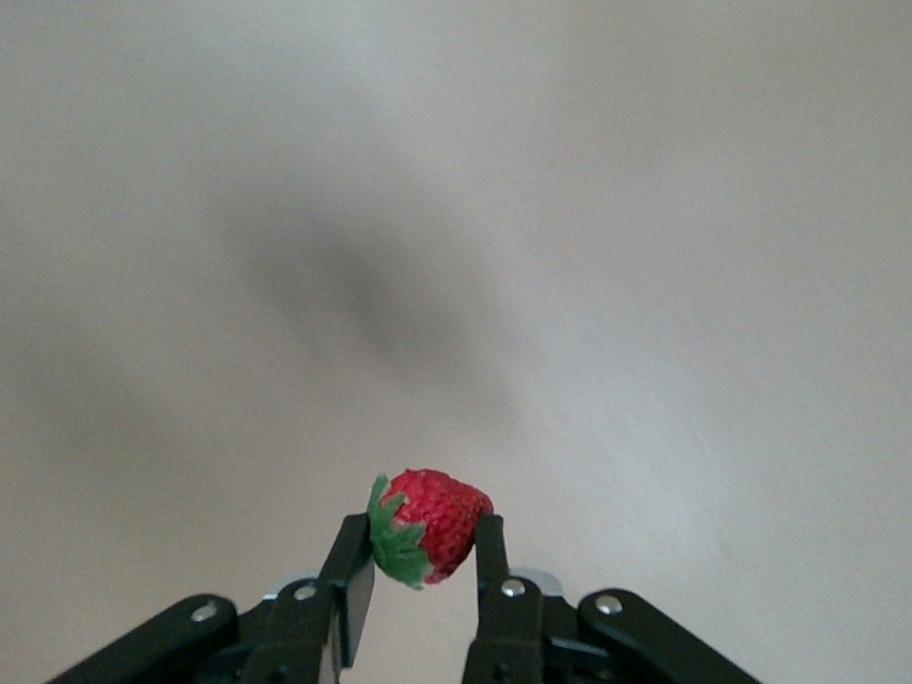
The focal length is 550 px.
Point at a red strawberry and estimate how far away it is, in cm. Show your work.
Location: (422, 513)
Opposite edges: (393, 578), (445, 473)
Span in the image = √((445 − 393)² + (578 − 473)²) = 117 px
Actual span ≈ 3.0 cm
Distance from the camera = focal length × actual span ÷ span in the image = 550 × 3.0 ÷ 117 = 14.1 cm
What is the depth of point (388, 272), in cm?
30.3
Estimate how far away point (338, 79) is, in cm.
30.0
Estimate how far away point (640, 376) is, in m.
0.299
